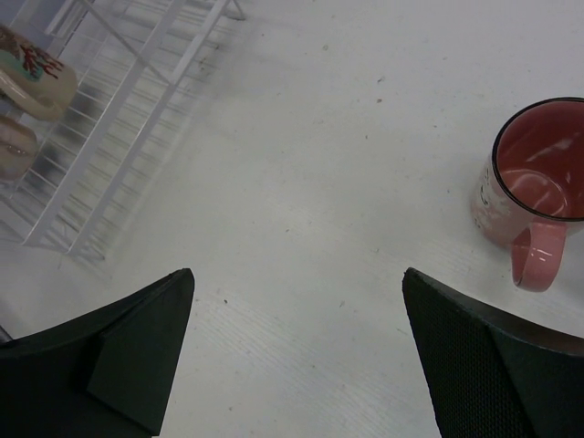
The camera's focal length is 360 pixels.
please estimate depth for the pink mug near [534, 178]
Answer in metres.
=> 0.327 m
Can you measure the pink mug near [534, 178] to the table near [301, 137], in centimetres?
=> 24.4 cm
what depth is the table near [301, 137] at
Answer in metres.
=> 0.428 m
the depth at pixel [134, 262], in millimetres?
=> 459 mm
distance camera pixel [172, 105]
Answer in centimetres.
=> 50.4 cm
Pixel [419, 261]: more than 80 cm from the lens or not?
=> No
